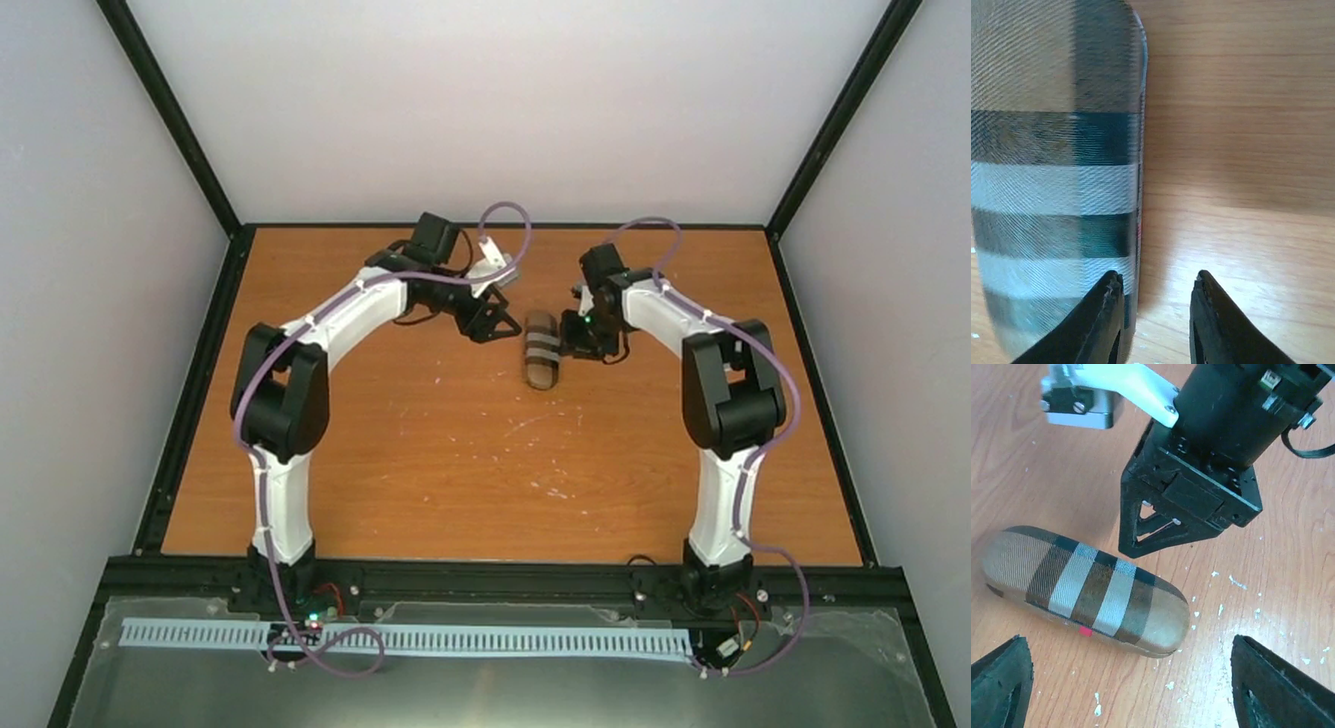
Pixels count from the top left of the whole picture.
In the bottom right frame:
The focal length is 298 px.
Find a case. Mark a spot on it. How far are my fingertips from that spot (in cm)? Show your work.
Where the fingertips would meet: at (1130, 655), depth ≈ 9.5 cm
Case: at (1085, 589), depth ≈ 20.5 cm
Forward = object depth - fingertip depth = 20.5 - 9.5 = 11.0 cm
Right of the fingertips ≈ -3.0 cm
Down from the fingertips ≈ -0.5 cm
Distance = sqrt(forward^2 + right^2 + down^2) = sqrt(11.0^2 + (-3.0)^2 + (-0.5)^2) = 11.4 cm
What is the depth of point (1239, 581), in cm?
28.8
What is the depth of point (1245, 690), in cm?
8.9
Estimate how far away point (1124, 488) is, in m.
0.17
